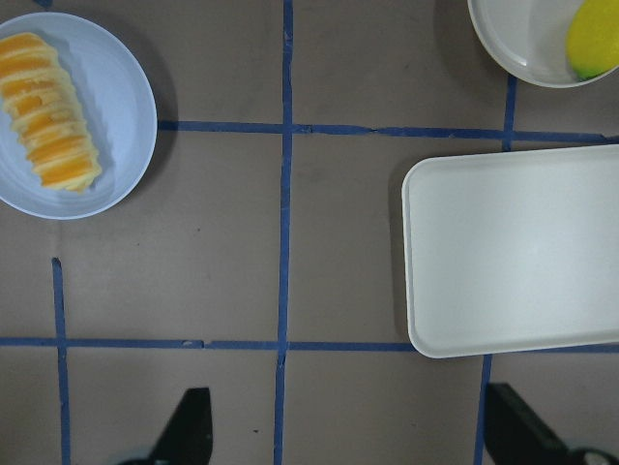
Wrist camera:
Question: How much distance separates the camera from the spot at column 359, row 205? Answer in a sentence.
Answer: From where the picture was taken, the spot at column 359, row 205 is about 19.1 in away.

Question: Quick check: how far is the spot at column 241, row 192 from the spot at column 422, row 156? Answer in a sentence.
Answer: Measured point to point, the spot at column 241, row 192 and the spot at column 422, row 156 are 7.7 in apart.

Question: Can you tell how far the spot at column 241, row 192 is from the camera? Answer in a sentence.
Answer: The distance between the lens and the spot at column 241, row 192 is 18.9 in.

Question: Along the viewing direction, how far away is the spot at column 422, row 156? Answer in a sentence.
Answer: Looking through the camera, the spot at column 422, row 156 is about 18.9 in away.

